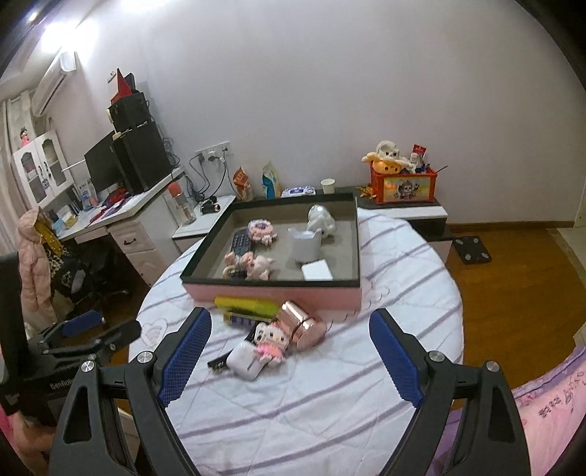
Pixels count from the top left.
depth offset the remote at [240, 244] relative to the white earbud case at [246, 361]: 187 millimetres
the pink box at [275, 295] depth estimate: 309 millimetres
the yellow bar at [246, 307] camera depth: 320 millimetres
more remote of the white cup at [304, 245] and the dark clip at [220, 363]: the white cup
